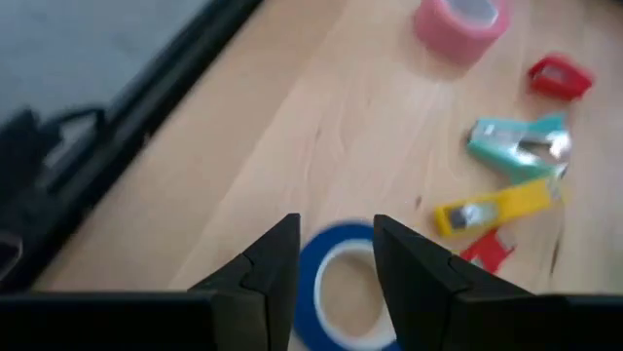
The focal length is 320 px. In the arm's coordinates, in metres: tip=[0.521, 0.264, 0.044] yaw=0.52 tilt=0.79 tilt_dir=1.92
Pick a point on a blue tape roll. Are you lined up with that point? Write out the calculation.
Blue tape roll: pixel (348, 234)
Going straight down, the gripper lands at: (315, 253)
Offset right in the picture ≈ 0.017 m
Offset up in the picture ≈ 0.010 m
Picture right, in the arm's axes = (cos(yaw), sin(yaw)) = (cos(0.52), sin(0.52)) = (0.868, 0.497)
Picture up, in the arm's axes = (-sin(yaw), cos(yaw)) = (-0.497, 0.868)
Move = offset right · picture right + offset up · picture up = 0.017 · (0.868, 0.497) + 0.010 · (-0.497, 0.868) = (0.010, 0.017) m
Target = tip + move = (0.521, 0.264) + (0.010, 0.017) = (0.531, 0.281) m
Length of the move = √(0.010² + 0.017²) = 0.01972 m
Lined up (within 0.02 m)? 0.01972 < 0.02, so yes
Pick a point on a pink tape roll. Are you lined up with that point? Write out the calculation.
Pink tape roll: pixel (459, 25)
Going straight down, the gripper lands at: (315, 253)
Offset right in the picture ≈ 0.094 m
Offset up in the picture ≈ 0.148 m
Picture right, in the arm's axes = (cos(yaw), sin(yaw)) = (cos(0.52), sin(0.52)) = (0.868, 0.497)
Picture up, in the arm's axes = (-sin(yaw), cos(yaw)) = (-0.497, 0.868)
Move = offset right · picture right + offset up · picture up = 0.094 · (0.868, 0.497) + 0.148 · (-0.497, 0.868) = (0.008, 0.175) m
Target = tip + move = (0.521, 0.264) + (0.008, 0.175) = (0.529, 0.439) m
Length of the move = √(0.008² + 0.175²) = 0.175 m
Lined up (within 0.02 m)? 0.175 ≥ 0.02, so no
